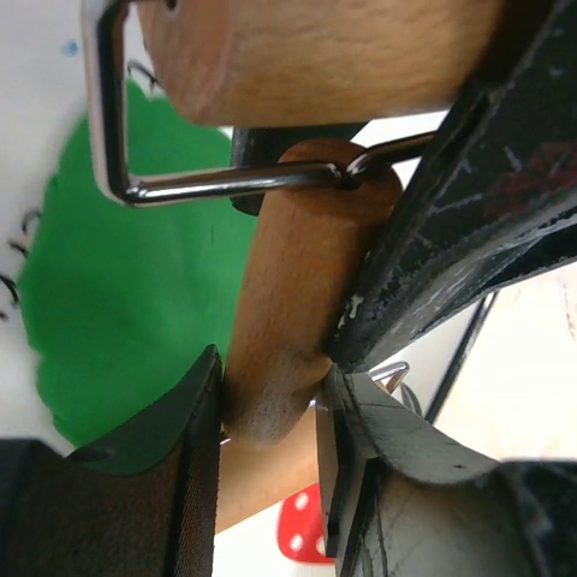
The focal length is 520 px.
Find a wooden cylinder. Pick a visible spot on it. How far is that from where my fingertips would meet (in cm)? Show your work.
Where the fingertips would meet: pixel (277, 356), depth ≈ 14.9 cm
Wooden cylinder: pixel (285, 63), depth ≈ 4.3 cm
Ahead = object depth - fingertip depth = 4.3 - 14.9 = -10.6 cm
Right of the fingertips ≈ 0.1 cm
Down from the fingertips ≈ -3.8 cm
Distance = √(ahead² + right² + down²) = √((-10.6)² + 0.1² + (-3.8)²) = 11.3 cm
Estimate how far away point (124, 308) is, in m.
0.164
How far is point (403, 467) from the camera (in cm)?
7.1
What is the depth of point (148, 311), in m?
0.167
